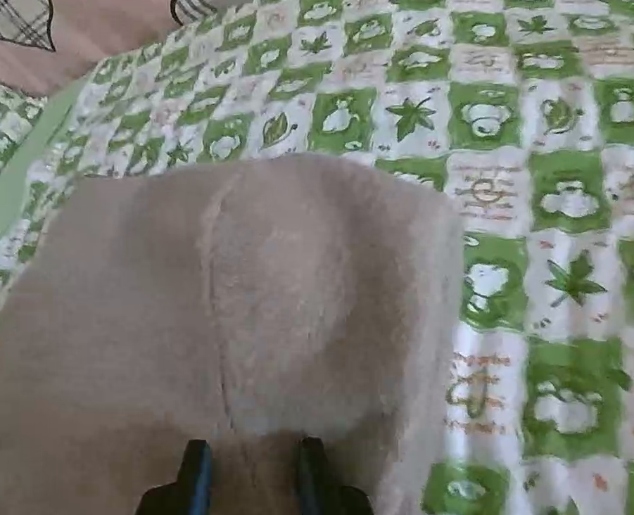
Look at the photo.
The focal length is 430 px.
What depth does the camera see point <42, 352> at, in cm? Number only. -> 15.1
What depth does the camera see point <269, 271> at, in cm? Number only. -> 13.2
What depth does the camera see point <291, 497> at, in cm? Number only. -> 9.4
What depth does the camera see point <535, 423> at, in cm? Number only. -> 12.6
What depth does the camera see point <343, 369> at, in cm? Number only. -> 11.3
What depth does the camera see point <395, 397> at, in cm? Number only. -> 10.6
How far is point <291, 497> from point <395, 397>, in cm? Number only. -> 3.7
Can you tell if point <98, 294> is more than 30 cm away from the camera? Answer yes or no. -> No.
